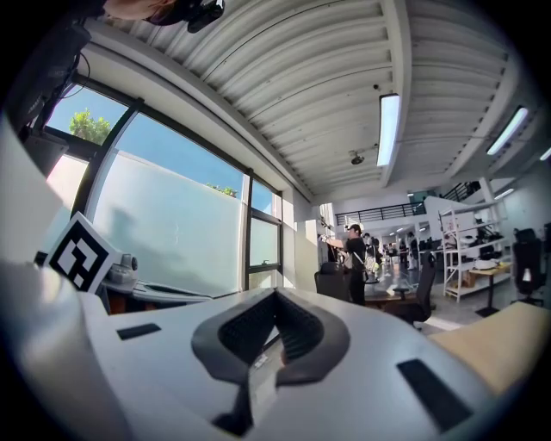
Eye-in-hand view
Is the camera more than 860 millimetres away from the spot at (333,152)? yes
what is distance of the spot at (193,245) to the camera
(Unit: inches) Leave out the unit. 45.0
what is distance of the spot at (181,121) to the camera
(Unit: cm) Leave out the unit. 96.2
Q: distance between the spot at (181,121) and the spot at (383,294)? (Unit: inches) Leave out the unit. 171.1
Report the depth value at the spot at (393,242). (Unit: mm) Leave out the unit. 4157
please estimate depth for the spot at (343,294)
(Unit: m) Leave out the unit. 1.466
